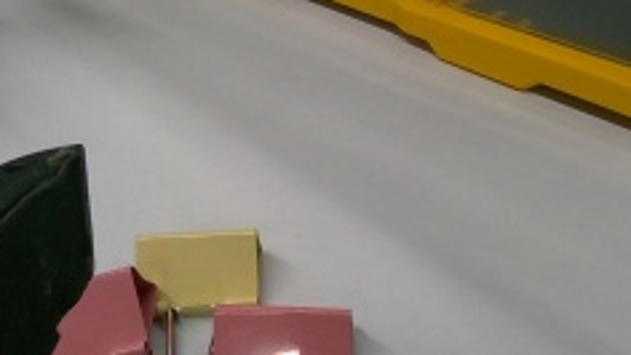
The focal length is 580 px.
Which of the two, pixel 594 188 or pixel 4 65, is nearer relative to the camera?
pixel 594 188

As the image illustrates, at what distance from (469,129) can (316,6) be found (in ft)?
0.481

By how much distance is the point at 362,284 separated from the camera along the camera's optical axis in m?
0.206

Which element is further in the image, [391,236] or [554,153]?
[554,153]

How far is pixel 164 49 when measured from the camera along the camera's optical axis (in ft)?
1.085

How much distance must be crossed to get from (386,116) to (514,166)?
6.3 cm

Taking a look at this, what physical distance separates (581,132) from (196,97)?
7.27 inches

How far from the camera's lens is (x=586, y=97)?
262mm

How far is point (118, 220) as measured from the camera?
234 millimetres

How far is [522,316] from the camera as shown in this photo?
0.635 feet

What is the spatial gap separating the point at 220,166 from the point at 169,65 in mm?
94

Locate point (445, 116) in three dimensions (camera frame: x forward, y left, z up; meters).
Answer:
(0.272, -0.061, 0.029)

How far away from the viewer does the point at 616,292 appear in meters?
0.198

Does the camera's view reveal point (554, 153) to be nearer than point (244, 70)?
Yes

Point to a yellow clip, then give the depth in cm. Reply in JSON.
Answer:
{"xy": [199, 270], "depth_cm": 19.9}

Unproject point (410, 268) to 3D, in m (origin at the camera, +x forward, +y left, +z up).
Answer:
(0.210, -0.034, -0.032)

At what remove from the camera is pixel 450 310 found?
7.73 inches

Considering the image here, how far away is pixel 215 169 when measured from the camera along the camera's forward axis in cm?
25.3
